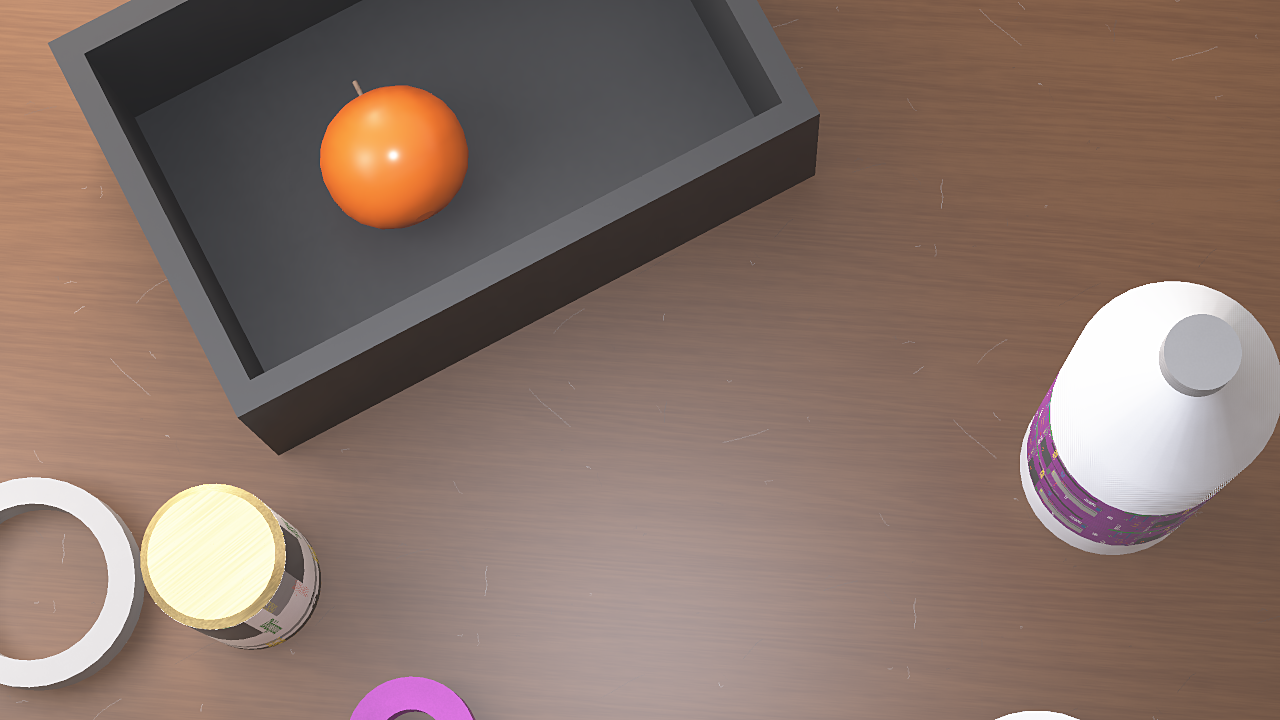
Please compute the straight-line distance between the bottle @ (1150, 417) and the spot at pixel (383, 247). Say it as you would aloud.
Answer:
Forty-five centimetres
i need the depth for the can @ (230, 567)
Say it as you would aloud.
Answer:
One hundred thirty-six centimetres
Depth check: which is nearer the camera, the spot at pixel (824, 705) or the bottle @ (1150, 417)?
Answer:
The bottle @ (1150, 417)
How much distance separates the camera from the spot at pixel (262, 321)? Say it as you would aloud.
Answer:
One hundred fifty centimetres
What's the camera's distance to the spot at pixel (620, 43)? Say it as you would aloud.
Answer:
One hundred fifty-two centimetres
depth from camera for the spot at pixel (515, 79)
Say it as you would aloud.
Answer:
One hundred fifty-two centimetres
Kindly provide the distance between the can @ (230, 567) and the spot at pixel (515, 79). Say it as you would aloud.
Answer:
Thirty-one centimetres
